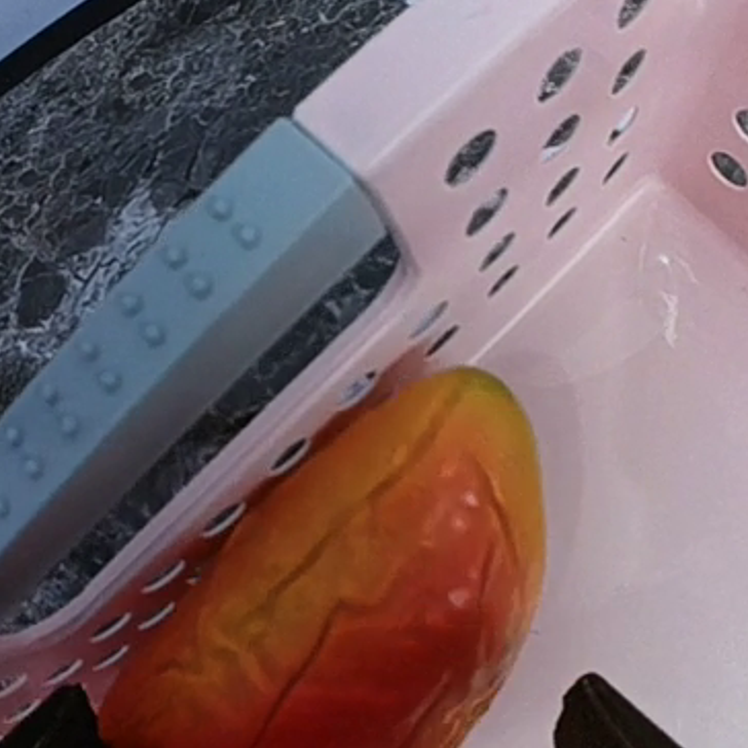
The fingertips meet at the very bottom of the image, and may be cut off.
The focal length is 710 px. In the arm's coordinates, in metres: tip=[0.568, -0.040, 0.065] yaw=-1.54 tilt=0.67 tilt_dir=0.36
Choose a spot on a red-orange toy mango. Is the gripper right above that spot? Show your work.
Red-orange toy mango: at (313, 685)
Going straight down, the gripper lands at: (332, 721)
Gap right in the image ≈ -0.001 m
Gap up in the image ≈ 0.008 m
Image right, in the arm's axes = (cos(yaw), sin(yaw)) = (cos(-1.54), sin(-1.54)) = (0.031, -1.000)
Image up, in the arm's axes = (-sin(yaw), cos(yaw)) = (1.000, 0.031)
Move = gap right × image right + gap up × image up = -0.001 × (0.031, -1.000) + 0.008 × (1.000, 0.031) = (0.008, 0.001) m
Goal = tip + move = (0.568, -0.040) + (0.008, 0.001) = (0.576, -0.039) m
Distance to move = √(0.008² + 0.001²) = 0.008 m
Lined up (within 0.02 m)? 0.008 < 0.02, so yes
